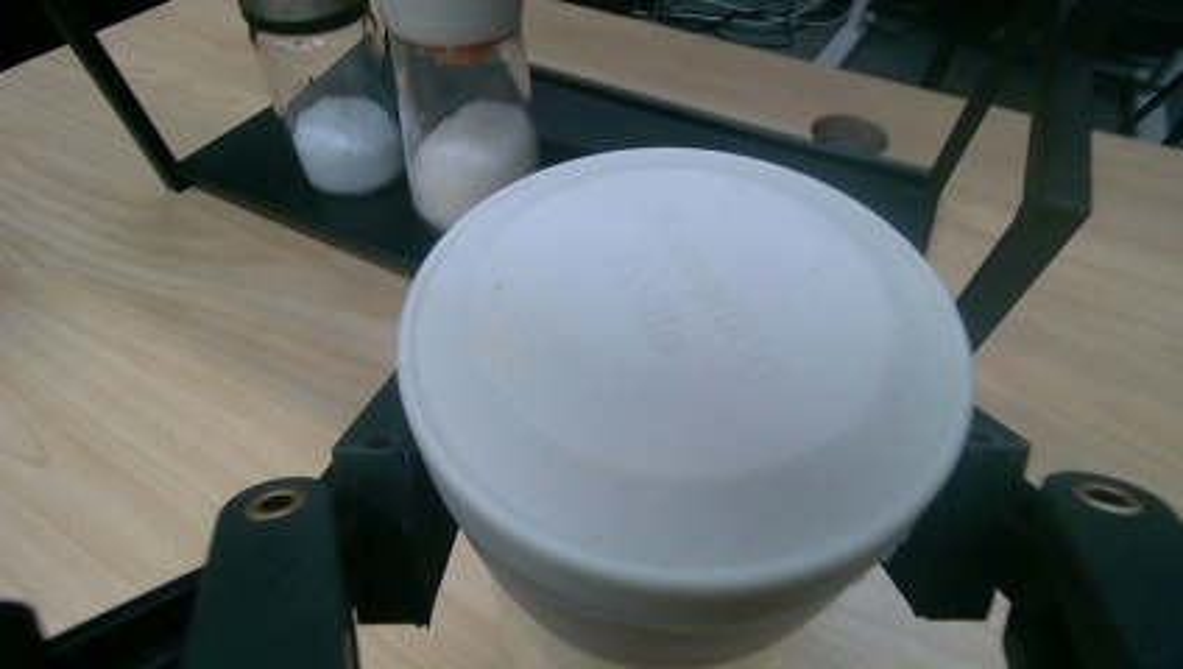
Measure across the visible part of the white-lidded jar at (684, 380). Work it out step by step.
Real size ≈ 6.1 cm
Edges: (545, 171), (830, 598)
Apparent size = sqrt((830 - 545)^2 + (598 - 171)^2) = 513 px
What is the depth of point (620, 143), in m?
0.364
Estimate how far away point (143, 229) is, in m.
0.320
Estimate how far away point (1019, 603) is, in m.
0.069
